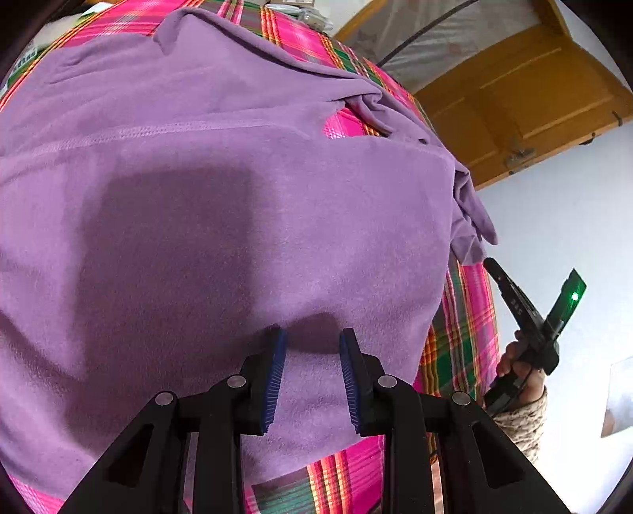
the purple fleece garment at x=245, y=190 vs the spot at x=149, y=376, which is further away Between the purple fleece garment at x=245, y=190 and the spot at x=149, y=376, the one lying at greater depth is the purple fleece garment at x=245, y=190.
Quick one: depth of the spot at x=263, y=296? In this image, the depth of the spot at x=263, y=296 is roughly 11.4 centimeters.
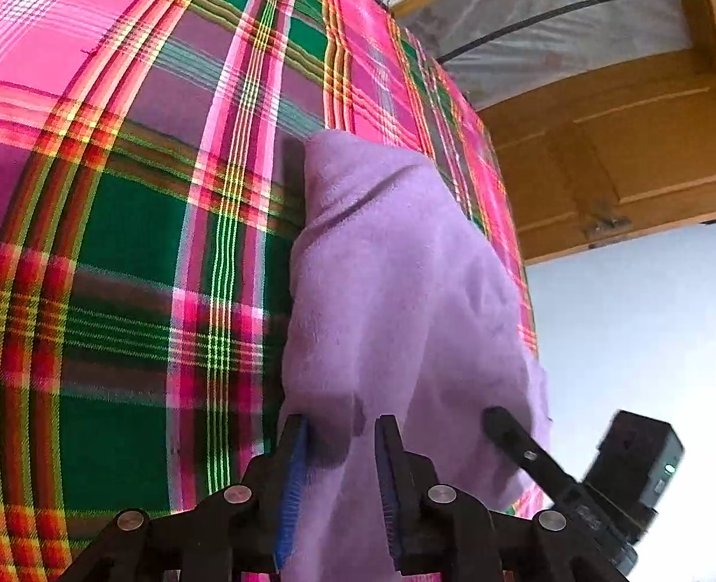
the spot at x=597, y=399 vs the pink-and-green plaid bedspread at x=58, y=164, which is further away Between the spot at x=597, y=399 and the pink-and-green plaid bedspread at x=58, y=164, the one lying at greater depth is the spot at x=597, y=399.
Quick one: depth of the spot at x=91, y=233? In this image, the depth of the spot at x=91, y=233 is roughly 10.5 centimeters.
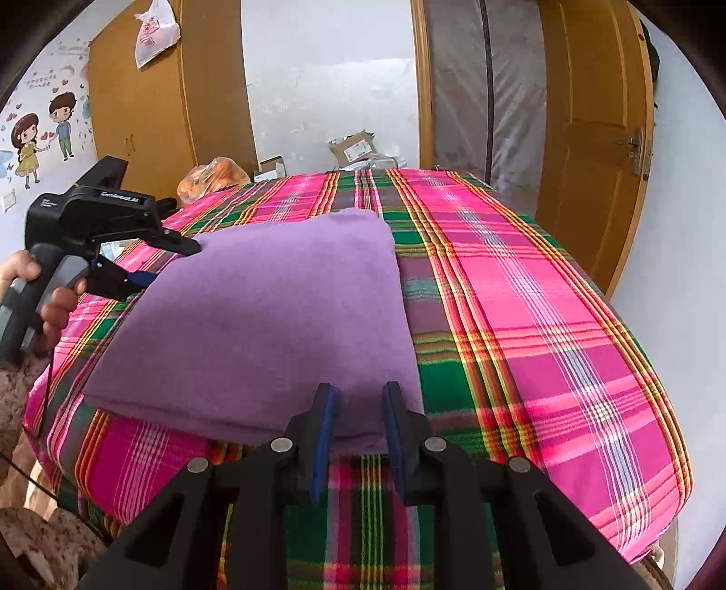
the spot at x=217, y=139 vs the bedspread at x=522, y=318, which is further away Between the spot at x=217, y=139 and the bedspread at x=522, y=318, the one lying at greater depth is the spot at x=217, y=139.
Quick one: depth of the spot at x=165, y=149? In this image, the depth of the spot at x=165, y=149 is roughly 84.7 centimeters.
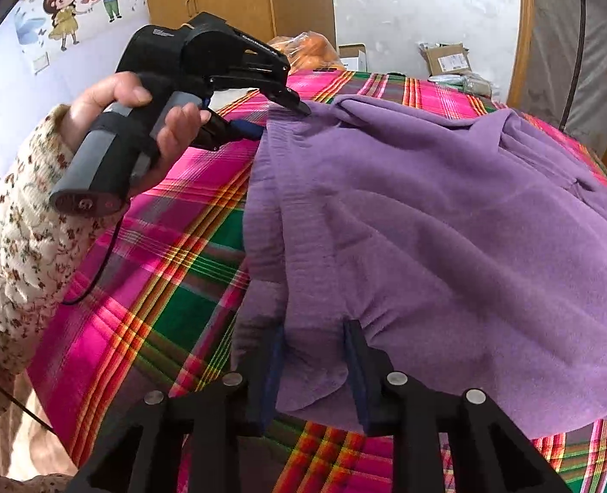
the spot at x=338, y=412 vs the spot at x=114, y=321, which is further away Between the spot at x=338, y=412 and the spot at x=114, y=321, the one lying at greater depth is the spot at x=114, y=321.
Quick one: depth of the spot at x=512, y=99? In this image, the depth of the spot at x=512, y=99 is roughly 84.0 centimeters.
